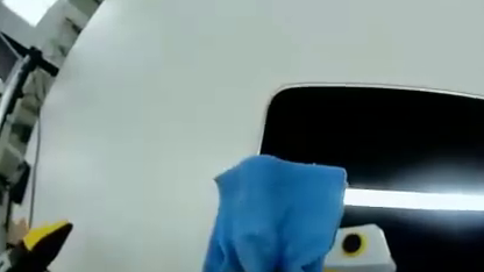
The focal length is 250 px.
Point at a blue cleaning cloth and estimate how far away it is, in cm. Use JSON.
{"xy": [278, 215], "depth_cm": 11.3}
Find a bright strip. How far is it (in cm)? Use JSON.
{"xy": [356, 198], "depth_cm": 12.8}
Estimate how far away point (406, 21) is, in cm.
14.8
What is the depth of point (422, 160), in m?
0.117
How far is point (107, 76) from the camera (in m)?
0.311
